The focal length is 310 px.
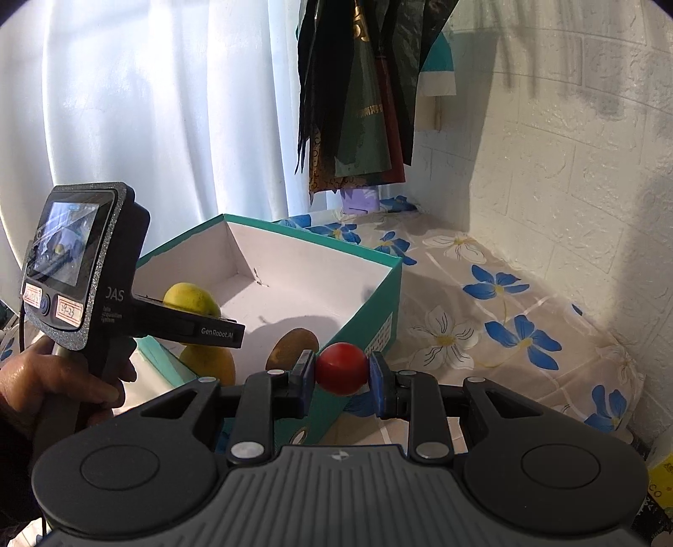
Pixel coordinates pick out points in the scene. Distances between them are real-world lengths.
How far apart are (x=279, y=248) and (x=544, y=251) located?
0.395 metres

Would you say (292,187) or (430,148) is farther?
(292,187)

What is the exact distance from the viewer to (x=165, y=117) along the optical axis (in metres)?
0.471

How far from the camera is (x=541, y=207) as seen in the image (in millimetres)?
390

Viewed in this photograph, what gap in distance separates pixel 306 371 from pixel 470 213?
1.722ft

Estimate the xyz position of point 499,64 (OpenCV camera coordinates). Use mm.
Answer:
(243, -336, 347)

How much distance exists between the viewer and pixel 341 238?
584 mm

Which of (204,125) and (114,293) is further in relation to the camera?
(204,125)

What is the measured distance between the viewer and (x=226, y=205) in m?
0.626

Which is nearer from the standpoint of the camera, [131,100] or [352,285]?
[352,285]

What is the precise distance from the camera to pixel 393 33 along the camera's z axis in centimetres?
30.9

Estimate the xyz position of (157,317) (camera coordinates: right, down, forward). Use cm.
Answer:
(-11.2, 2.1, 17.0)

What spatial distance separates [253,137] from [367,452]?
2.059 ft

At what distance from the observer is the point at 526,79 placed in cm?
32.0

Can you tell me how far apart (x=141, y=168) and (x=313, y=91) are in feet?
1.284

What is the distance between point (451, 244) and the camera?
54.1 cm

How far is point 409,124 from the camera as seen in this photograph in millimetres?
379

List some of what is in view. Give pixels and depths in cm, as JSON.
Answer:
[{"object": "small red tomato", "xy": [341, 369], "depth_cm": 12.1}, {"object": "flowered tabletop", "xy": [504, 311], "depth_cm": 38.9}]
